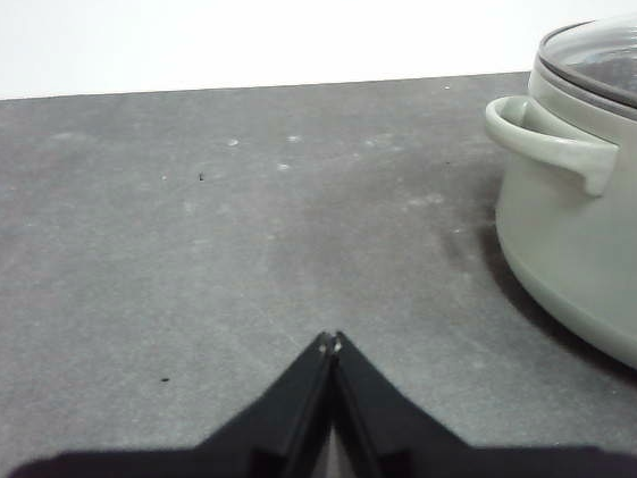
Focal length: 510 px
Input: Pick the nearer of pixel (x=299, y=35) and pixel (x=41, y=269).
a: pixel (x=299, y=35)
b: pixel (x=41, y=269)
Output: b: pixel (x=41, y=269)
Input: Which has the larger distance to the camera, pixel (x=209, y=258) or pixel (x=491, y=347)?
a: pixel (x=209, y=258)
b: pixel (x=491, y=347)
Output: a: pixel (x=209, y=258)
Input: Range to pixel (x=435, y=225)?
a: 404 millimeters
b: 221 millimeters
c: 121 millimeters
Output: a: 404 millimeters
